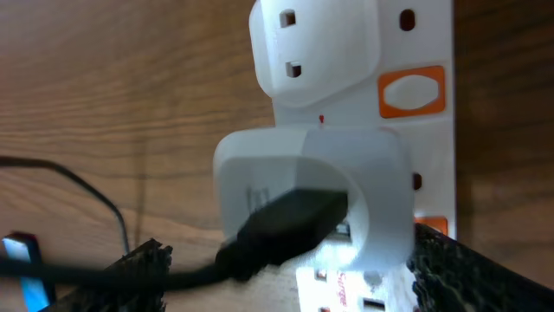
Pointing the TCP at the white adapter seen at (272, 160) means moving it in the image up.
Only counting the approach direction, the white adapter seen at (272, 160) is forward of the fingertip plane by 5 mm.
The gap between the jaw tips and the phone is about 391 mm.
